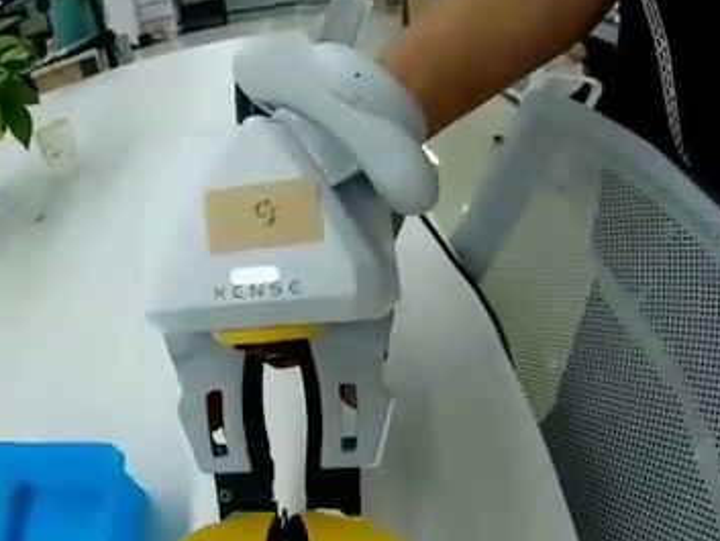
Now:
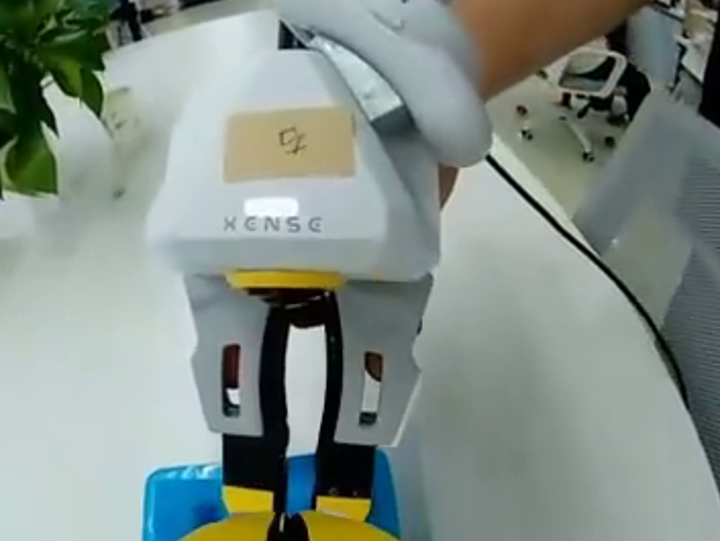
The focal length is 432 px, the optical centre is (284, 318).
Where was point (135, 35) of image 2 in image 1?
[112, 63]
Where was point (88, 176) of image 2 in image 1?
[24, 202]
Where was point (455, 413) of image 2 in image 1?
hidden
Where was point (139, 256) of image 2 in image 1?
[37, 275]
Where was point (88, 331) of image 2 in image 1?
out of view
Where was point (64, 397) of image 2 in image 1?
out of view
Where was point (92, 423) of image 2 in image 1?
out of view
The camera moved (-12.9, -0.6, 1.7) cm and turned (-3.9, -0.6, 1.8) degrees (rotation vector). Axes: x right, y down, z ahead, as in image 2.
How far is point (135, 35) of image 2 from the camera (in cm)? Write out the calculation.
In image 1: (112, 63)
Lens distortion: too large to triangulate
Depth by eye ≈ 137.0 cm
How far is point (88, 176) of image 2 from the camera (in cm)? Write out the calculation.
In image 1: (24, 202)
Lens distortion: too large to triangulate
Depth by eye ≈ 55.4 cm
